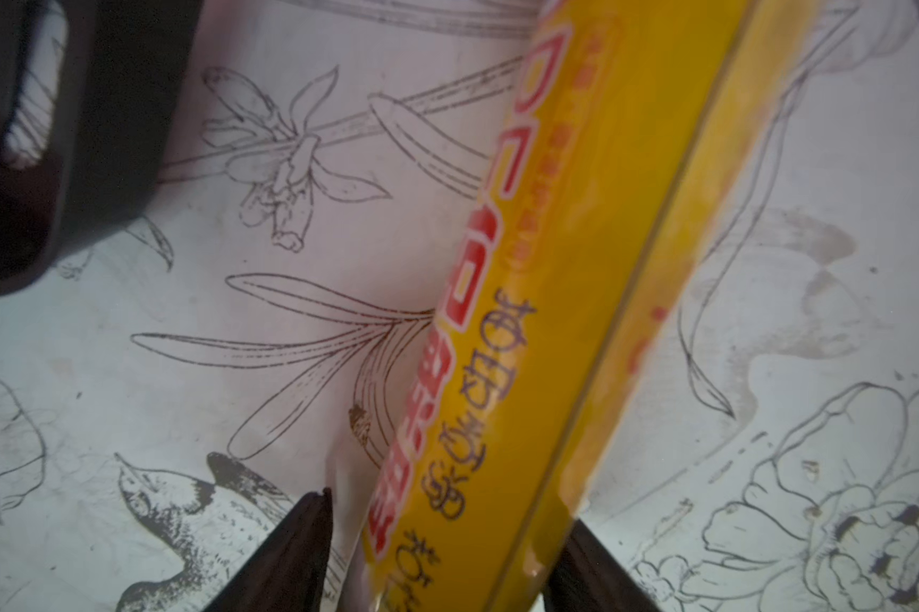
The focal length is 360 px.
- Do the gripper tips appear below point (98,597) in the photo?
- No.
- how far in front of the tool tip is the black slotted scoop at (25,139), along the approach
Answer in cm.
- Approximately 2.8 cm.
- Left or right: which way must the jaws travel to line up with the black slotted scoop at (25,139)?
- The answer is left.
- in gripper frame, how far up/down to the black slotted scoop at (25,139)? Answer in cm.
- It's 8.4 cm up in the gripper's frame.
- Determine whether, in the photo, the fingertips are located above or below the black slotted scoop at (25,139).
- In the photo, the fingertips are below the black slotted scoop at (25,139).
